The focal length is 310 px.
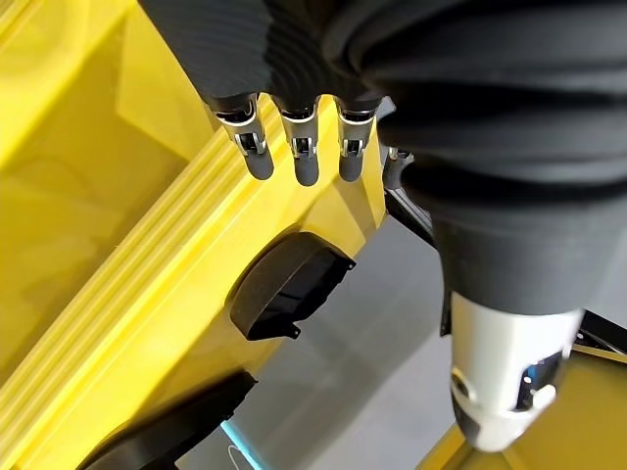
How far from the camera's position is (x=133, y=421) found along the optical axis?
0.32 metres

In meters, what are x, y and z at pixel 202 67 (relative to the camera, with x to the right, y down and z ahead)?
(-0.035, -0.054, 0.090)

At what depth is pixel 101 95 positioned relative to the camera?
403 millimetres

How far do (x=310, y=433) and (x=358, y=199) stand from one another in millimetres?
609

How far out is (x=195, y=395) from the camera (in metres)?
0.40

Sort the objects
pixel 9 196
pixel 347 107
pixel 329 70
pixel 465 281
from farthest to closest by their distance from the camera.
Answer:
pixel 9 196, pixel 347 107, pixel 329 70, pixel 465 281

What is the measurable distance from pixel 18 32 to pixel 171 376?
38.5cm

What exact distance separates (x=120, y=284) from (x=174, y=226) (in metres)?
0.06

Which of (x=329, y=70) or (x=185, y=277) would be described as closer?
(x=329, y=70)

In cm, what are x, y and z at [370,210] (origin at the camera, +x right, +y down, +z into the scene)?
(8.2, -6.9, 49.5)

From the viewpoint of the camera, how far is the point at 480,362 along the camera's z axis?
2.67 inches

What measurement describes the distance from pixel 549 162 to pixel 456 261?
0.076ft

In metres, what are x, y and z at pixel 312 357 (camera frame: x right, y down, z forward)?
(-0.021, 0.263, 0.766)

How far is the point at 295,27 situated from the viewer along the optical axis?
0.08 meters

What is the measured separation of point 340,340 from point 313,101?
27.84 inches

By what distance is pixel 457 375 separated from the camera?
2.98 inches

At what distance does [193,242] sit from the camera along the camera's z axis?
0.22 metres

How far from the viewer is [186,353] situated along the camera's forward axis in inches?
12.49

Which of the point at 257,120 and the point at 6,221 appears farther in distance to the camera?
the point at 6,221

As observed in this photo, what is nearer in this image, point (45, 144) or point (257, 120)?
point (257, 120)

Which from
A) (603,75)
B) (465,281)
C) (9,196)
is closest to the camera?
(603,75)

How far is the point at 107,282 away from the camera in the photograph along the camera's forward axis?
0.710ft

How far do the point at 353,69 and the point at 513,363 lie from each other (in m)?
0.07
